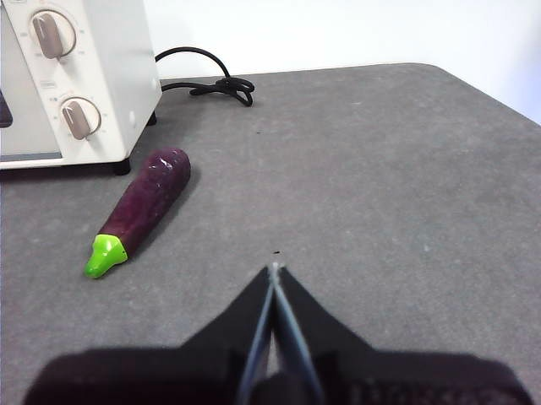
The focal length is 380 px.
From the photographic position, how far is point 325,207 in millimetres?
368

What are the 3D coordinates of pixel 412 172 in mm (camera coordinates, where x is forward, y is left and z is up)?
(420, -148, 32)

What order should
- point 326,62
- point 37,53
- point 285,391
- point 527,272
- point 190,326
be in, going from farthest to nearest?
point 326,62
point 37,53
point 527,272
point 190,326
point 285,391

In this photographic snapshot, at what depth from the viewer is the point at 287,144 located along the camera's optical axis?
0.487 m

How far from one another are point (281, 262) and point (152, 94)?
0.325 metres

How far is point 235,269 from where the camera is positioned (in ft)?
0.986

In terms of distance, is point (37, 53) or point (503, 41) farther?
point (503, 41)

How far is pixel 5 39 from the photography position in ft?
1.067

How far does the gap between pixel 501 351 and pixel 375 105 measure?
1.411 ft

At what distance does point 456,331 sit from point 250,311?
0.207 meters

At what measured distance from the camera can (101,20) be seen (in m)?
0.351

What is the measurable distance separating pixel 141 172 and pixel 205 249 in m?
0.100

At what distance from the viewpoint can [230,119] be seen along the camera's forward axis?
0.565 m

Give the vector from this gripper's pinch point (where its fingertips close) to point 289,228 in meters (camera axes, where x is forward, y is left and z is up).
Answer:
(0.209, -0.011, 0.001)

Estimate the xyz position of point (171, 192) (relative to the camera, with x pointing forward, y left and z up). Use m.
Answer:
(0.359, 0.100, 0.008)

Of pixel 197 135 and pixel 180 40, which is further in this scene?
pixel 180 40

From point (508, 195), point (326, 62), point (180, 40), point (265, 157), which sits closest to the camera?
point (508, 195)

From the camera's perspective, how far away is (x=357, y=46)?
0.751 meters

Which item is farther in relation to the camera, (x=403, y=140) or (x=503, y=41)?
(x=503, y=41)

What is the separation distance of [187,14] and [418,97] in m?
0.428

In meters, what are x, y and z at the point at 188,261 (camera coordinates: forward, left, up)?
(0.309, 0.072, -0.049)

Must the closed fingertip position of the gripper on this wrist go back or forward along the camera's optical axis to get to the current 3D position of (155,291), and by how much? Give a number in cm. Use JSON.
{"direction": "forward", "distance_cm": 15.0}

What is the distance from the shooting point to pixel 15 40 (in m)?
0.326

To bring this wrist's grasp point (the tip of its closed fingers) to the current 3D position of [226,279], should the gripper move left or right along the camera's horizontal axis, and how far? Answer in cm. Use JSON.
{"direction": "left", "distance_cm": 3.9}

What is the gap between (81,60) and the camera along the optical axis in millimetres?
339

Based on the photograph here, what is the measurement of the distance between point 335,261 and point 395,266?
4.6 cm

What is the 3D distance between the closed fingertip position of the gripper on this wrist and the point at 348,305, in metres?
0.152
